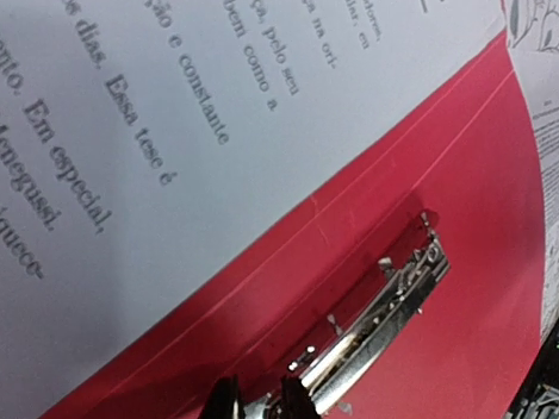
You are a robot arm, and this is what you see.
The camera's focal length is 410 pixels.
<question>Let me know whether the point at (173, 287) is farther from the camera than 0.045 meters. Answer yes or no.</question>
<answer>Yes.</answer>
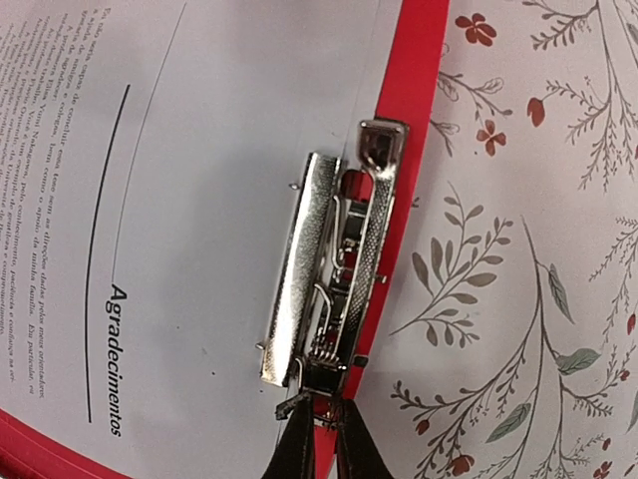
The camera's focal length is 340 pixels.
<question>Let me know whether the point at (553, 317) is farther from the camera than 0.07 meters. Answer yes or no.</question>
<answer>Yes.</answer>
